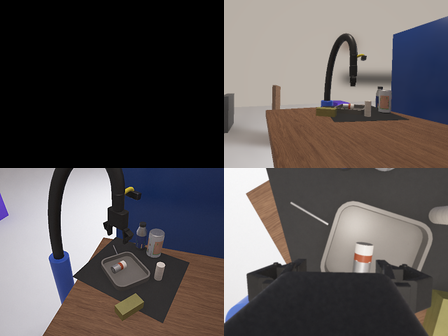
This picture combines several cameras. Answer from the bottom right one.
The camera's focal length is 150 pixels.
> L/R offset to the block from the tips (centimeters)? A rough figure will do.
right by 18
> Would you say the battery is less than 30 centimetres from the gripper's fingertips? (Y/N)
Y.
> Give the two-axis move, ignoring depth, that centers the gripper on the cylinder near <446, 215>. I need it in centimeters. A rough figure will do.
right by 16, up by 6
> Would the hand remain short of the cylinder near <446, 215> following a 5 centimetres forward move along its axis? (Y/N)
Y.
> gripper pushed 6.7 centimetres where it points... still short of the block? (Y/N)
Y.
